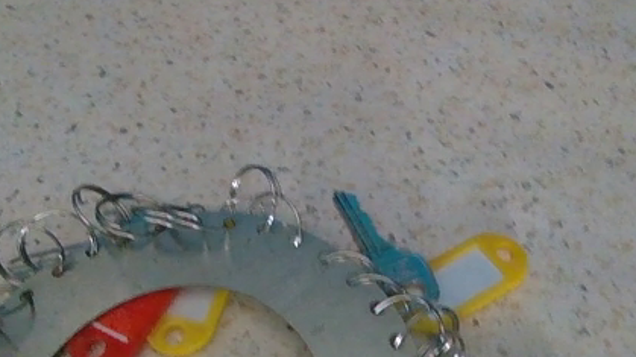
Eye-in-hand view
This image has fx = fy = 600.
Could you estimate the x, y, z coordinates of the yellow tag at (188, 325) relative to the camera? I'd like them in centimetres, and the axes are x right, y down, z forward.
(-4.4, 4.8, 18.0)
